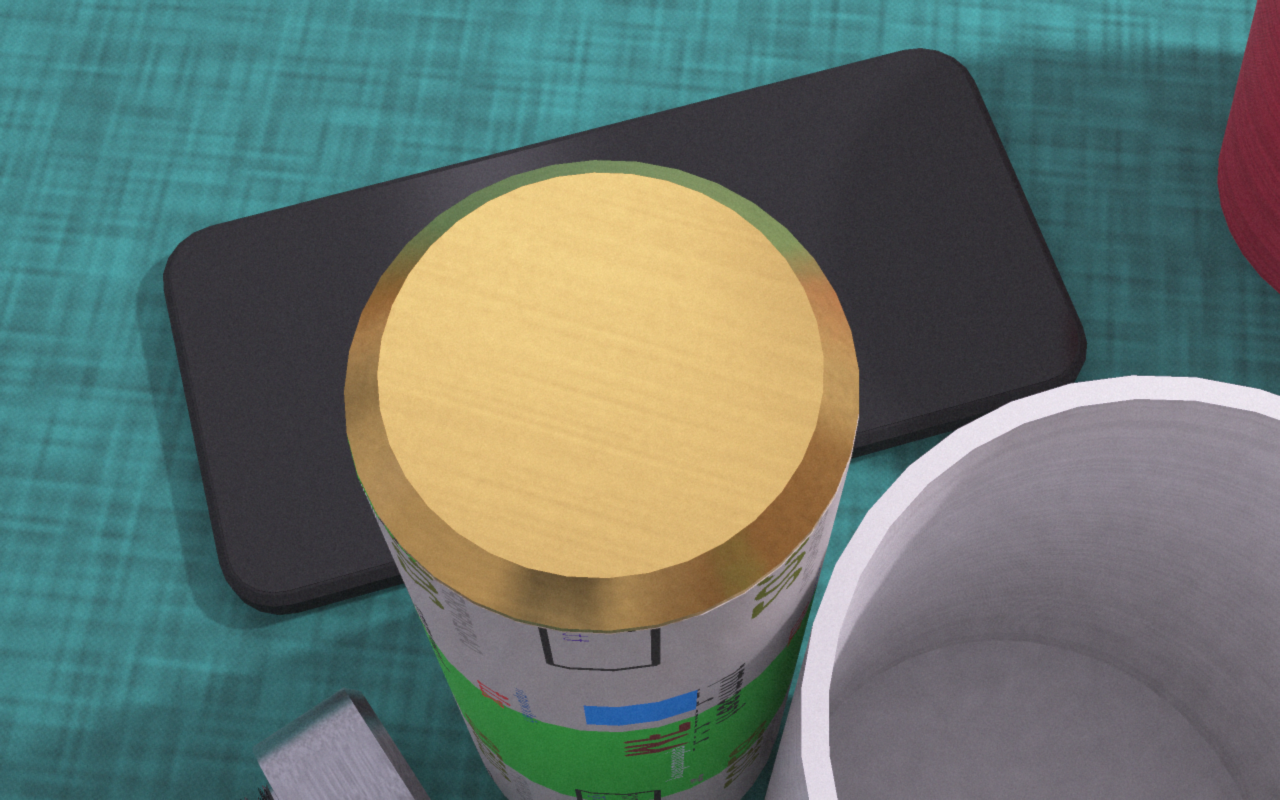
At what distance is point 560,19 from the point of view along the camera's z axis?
35.5cm

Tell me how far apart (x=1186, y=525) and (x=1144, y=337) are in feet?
0.309

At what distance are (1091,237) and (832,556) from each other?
82 millimetres

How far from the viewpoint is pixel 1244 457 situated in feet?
0.704

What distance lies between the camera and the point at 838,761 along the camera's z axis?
29.0 cm

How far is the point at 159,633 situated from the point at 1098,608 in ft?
0.521

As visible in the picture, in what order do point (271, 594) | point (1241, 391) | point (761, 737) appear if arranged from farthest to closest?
point (271, 594) > point (761, 737) > point (1241, 391)

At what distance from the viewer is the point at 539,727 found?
212 millimetres

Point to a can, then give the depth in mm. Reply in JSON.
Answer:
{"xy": [608, 471], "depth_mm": 171}

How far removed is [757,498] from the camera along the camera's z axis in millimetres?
170

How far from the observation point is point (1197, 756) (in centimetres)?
28.9

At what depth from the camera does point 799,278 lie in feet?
0.591

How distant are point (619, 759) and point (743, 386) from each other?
6.7cm

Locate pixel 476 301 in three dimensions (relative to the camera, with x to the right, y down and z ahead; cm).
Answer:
(-1.7, -1.0, 17.9)

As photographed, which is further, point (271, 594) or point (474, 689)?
point (271, 594)

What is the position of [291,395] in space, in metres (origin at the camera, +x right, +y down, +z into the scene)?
(-0.062, -0.001, 0.313)

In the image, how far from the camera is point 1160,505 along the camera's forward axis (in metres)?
0.234

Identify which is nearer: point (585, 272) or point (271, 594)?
point (585, 272)
